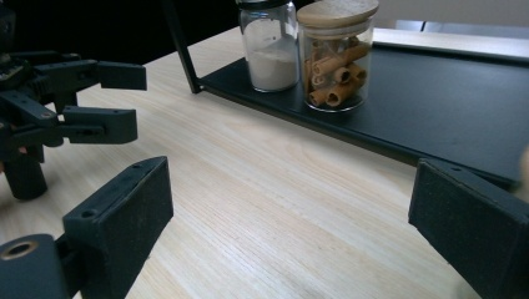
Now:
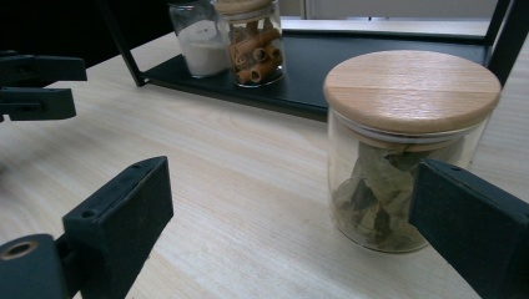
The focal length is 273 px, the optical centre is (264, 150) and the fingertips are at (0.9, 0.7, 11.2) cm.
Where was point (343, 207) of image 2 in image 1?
out of view
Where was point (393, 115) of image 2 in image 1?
out of view
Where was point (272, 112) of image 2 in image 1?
[354, 147]
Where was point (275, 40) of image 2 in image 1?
[361, 59]
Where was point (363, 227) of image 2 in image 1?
out of view
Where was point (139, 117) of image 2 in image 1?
[195, 133]
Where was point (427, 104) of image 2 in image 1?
out of view
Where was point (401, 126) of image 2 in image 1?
out of view
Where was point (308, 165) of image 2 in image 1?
[392, 220]
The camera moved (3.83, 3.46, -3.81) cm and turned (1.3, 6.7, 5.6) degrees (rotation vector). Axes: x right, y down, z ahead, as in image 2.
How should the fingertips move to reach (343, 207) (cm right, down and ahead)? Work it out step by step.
In image 1: out of view, so can't triangulate
Estimated depth ≈ 14.0 cm
Right of the camera = (x − centre x) × depth / focal length = (343 − 264) × 14.0 / 273 = 4.1 cm
Down from the camera = (y − centre y) × depth / focal length = (207 − 150) × 14.0 / 273 = 2.9 cm
Offset = (right, down, depth) − fingertips = (4.1, 2.9, 14.0) − (0.9, 0.7, 11.2) = (3.2, 2.2, 2.8) cm
Is that point where the fingertips would close? no
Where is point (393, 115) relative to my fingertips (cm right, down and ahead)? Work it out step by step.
In image 1: out of view, so can't triangulate
Estimated depth ≈ 10.2 cm
Right of the camera = (x − centre x) × depth / focal length = (393 − 264) × 10.2 / 273 = 4.8 cm
Down from the camera = (y − centre y) × depth / focal length = (115 − 150) × 10.2 / 273 = -1.3 cm
Offset = (right, down, depth) − fingertips = (4.8, -1.3, 10.2) − (0.9, 0.7, 11.2) = (3.9, -2.0, -1.0) cm
Is that point where the fingertips would close? no
